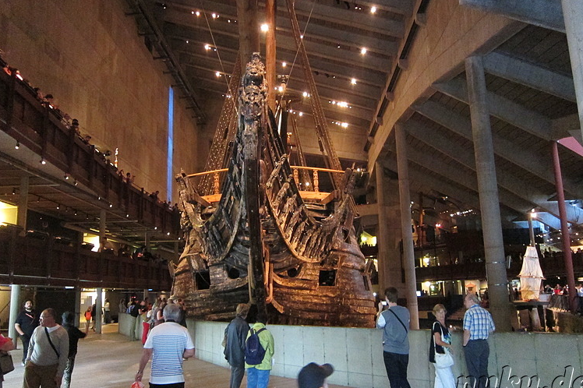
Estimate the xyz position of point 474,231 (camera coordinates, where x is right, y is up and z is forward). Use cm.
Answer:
(1046, -216, 2789)

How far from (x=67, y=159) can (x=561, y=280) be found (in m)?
24.1

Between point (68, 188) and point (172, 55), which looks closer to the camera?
point (68, 188)

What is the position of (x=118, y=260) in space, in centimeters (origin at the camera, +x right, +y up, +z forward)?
(-609, -234, 1691)

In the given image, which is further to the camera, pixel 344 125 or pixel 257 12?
pixel 344 125

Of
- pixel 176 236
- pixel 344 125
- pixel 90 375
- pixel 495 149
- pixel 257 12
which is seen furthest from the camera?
pixel 344 125

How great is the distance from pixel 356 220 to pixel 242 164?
8.11m

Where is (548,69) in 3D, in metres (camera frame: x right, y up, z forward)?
(7.02, 3.40, 13.32)

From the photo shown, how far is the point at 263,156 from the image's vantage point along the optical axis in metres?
8.99

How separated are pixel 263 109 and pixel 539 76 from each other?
9102 mm

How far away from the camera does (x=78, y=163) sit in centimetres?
1250

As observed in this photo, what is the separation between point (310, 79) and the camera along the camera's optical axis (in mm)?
16109

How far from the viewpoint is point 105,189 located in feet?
47.5

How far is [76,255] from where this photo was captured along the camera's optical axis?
13.9 metres

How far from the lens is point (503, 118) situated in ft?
51.7

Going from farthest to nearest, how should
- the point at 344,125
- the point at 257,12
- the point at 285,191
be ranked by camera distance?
1. the point at 344,125
2. the point at 257,12
3. the point at 285,191

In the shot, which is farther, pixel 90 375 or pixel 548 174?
pixel 548 174

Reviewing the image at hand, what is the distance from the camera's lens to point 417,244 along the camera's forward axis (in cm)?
3176

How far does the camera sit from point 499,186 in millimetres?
22894

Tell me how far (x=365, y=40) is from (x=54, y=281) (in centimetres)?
1487

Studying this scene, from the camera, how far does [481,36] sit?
481 inches

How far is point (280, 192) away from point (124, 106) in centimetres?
1361

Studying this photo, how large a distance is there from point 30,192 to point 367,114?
1792 cm
